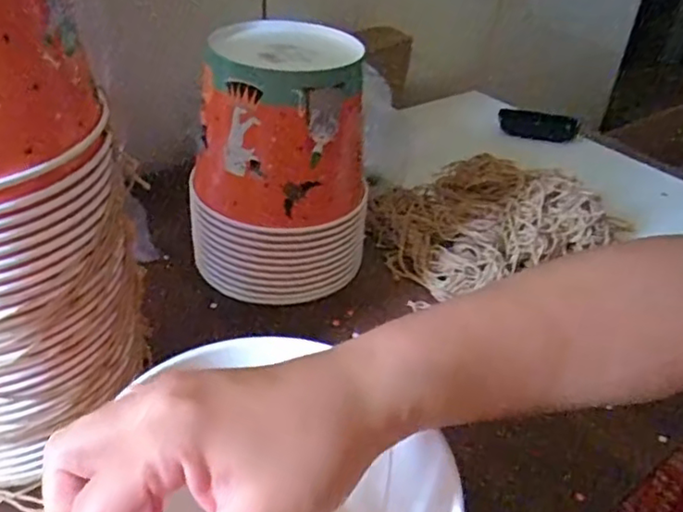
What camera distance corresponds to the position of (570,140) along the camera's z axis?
971mm

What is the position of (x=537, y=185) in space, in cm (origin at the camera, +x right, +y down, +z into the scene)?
(21.4, -7.8, 68.5)

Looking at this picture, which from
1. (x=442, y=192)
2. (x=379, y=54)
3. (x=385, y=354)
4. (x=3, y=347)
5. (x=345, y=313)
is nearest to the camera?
(x=385, y=354)

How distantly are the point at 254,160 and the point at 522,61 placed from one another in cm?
64.4

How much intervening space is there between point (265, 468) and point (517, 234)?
0.480 meters

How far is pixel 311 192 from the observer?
1.697 feet

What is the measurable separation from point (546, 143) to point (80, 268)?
2.610ft

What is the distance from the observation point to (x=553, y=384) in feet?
0.912

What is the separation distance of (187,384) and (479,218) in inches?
18.74

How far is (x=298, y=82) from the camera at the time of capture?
46.2cm

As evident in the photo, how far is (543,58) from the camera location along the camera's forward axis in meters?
0.967

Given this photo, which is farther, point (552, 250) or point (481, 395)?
point (552, 250)

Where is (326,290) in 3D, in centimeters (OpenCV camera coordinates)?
(-1.4, 3.2, 58.3)

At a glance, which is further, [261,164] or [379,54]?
[379,54]

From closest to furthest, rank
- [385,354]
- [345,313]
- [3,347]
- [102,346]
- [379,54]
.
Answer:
[385,354] → [3,347] → [102,346] → [345,313] → [379,54]

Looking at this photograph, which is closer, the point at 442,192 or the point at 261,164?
the point at 261,164

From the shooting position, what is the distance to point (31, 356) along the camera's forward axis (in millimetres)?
359

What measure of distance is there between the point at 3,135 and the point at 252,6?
0.620 meters

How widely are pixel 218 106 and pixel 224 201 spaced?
0.263 ft

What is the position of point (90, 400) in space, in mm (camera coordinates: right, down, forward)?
(-165, 95, 409)

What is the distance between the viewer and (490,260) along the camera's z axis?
0.609 meters

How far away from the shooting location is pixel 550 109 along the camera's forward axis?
44.07 inches

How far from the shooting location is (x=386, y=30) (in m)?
0.923
